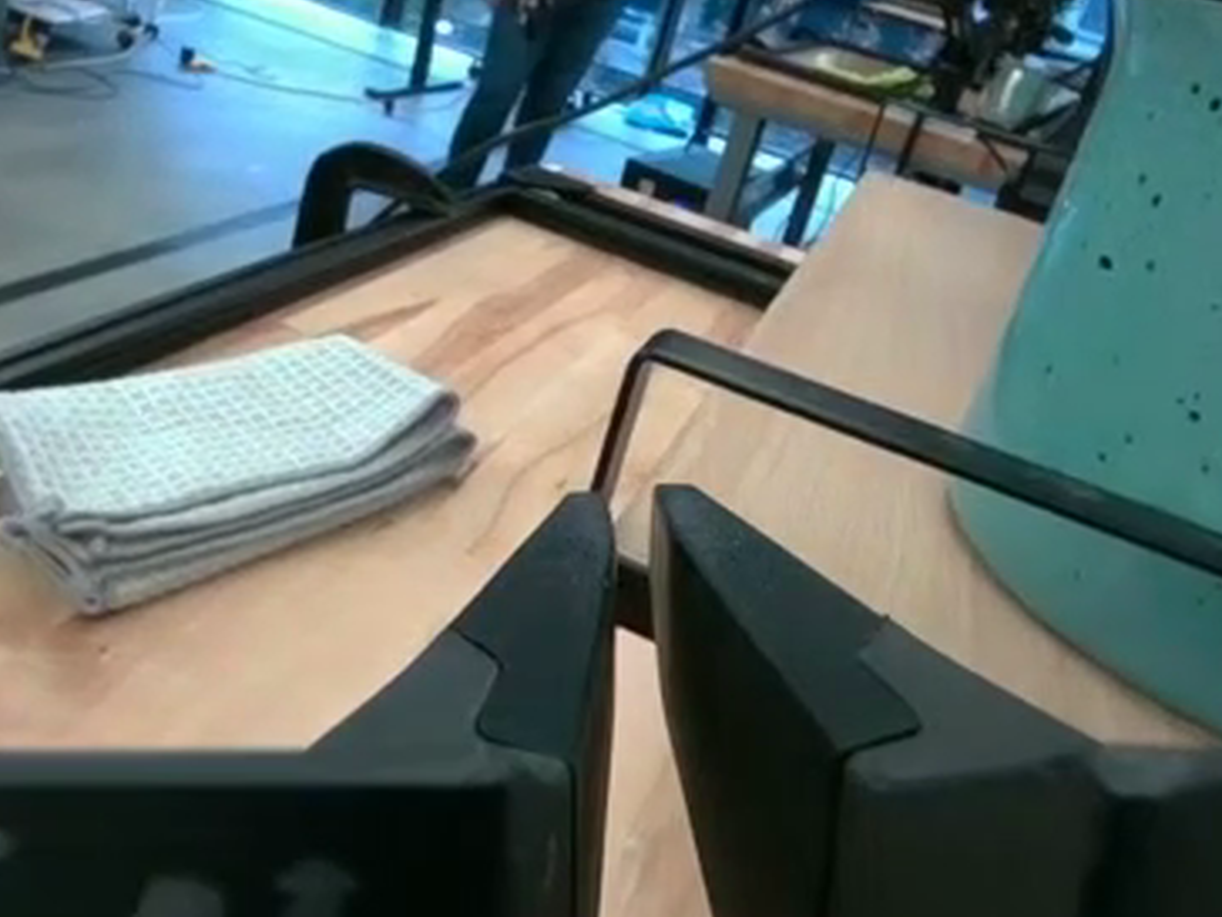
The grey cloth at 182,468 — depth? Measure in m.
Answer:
0.378 m.
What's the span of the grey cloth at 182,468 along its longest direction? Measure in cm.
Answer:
17.9 cm.
